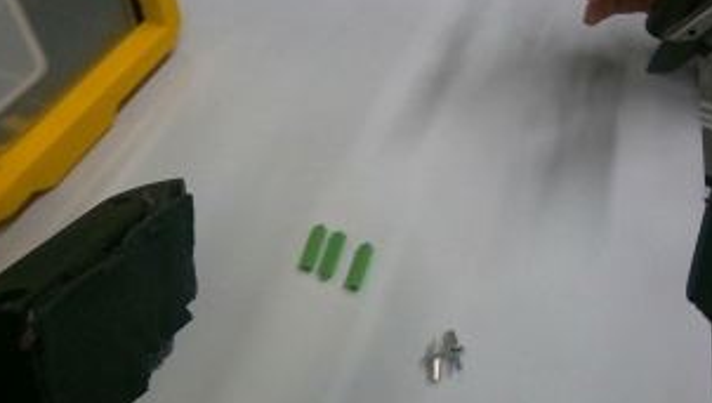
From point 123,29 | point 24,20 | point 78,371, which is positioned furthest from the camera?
point 123,29

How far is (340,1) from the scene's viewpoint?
1.231ft

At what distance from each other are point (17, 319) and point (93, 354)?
1.3 cm

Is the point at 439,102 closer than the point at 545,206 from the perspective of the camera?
No

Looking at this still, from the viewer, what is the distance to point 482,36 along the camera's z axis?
36.3 cm

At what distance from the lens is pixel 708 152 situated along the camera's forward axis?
3.730 feet

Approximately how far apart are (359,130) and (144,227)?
0.232m

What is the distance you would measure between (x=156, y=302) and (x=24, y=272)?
0.069ft

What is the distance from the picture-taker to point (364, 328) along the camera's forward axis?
23.7 cm

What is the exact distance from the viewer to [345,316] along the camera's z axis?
24.0 cm

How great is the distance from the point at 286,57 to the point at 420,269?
17.1 centimetres

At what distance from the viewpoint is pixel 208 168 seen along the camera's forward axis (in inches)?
11.12

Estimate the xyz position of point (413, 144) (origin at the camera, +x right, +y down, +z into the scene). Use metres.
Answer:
(0.035, -0.034, 0.301)

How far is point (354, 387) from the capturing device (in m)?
0.223

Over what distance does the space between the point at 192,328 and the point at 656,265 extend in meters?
0.237

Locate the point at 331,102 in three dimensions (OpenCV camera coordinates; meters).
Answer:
(-0.015, -0.062, 0.316)

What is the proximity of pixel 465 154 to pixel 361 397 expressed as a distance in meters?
0.150

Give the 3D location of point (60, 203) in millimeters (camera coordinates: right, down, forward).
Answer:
(-147, 1, 265)

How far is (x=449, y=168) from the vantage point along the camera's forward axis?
0.961 feet

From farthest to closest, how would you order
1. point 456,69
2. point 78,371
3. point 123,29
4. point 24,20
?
point 456,69, point 123,29, point 24,20, point 78,371

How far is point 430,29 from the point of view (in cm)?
36.3

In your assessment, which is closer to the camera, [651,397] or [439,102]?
[651,397]
